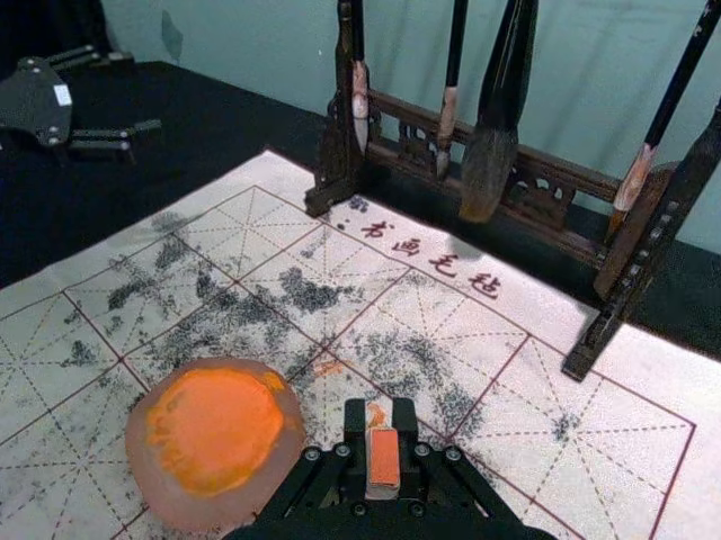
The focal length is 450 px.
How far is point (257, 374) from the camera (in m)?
0.270
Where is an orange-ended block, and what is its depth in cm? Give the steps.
Location: (384, 439)
Opposite edges: (384, 430), (384, 485)
Span in pixels = 485 − 430 = 55 px
Real span ≈ 1.7 cm
Distance = focal length × real span / span in pixels = 450 × 1.7 / 55 = 13.9 cm
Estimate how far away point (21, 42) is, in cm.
70.9
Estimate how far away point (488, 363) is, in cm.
28.3
